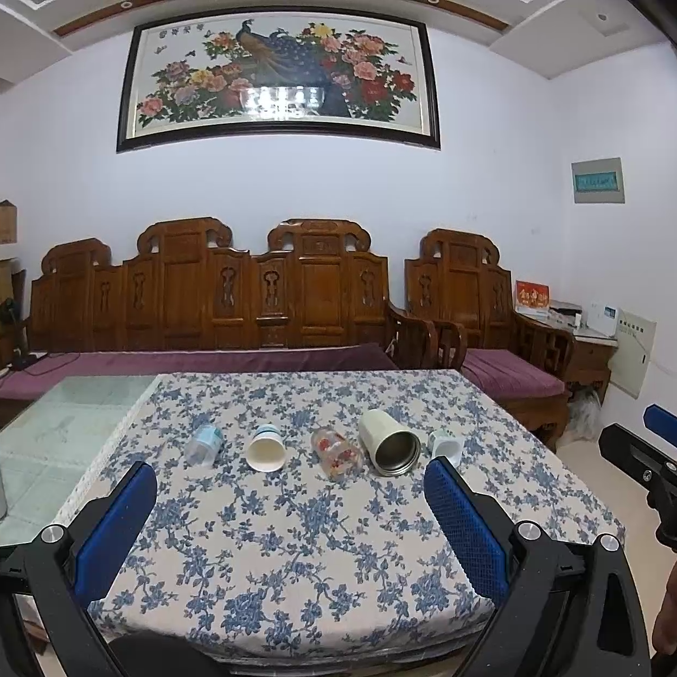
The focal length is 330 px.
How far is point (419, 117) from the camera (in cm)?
137.4
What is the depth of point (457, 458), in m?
0.570
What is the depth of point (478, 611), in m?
0.287
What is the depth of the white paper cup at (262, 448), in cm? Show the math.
Physical size ~ 6.9 cm
Opposite edges: (246, 448), (285, 448)
Size in the image = 285 - 246 = 39 px
Depth = focal length * physical size / size in the image = 330 * 6.9 / 39 = 58.4 cm
